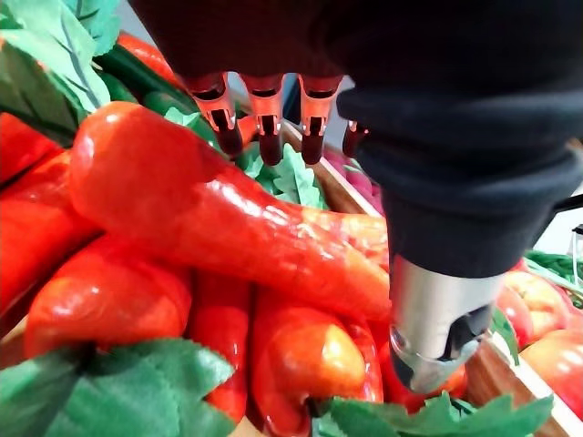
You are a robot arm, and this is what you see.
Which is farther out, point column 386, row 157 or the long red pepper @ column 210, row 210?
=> long red pepper @ column 210, row 210
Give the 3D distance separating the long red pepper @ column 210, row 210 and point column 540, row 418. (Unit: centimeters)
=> 14.5
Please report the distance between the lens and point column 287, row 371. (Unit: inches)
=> 4.4
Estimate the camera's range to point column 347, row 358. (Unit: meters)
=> 0.115
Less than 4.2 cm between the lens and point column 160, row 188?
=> No
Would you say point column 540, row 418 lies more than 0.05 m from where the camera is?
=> Yes
